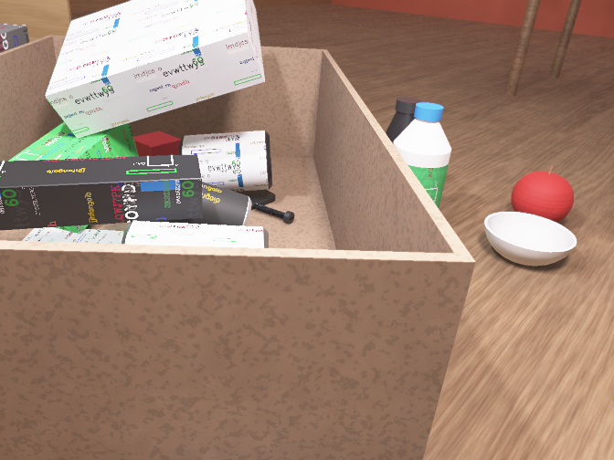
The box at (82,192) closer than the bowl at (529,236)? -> yes
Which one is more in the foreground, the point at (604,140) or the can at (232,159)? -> the can at (232,159)
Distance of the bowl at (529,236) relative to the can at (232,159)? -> 364 mm
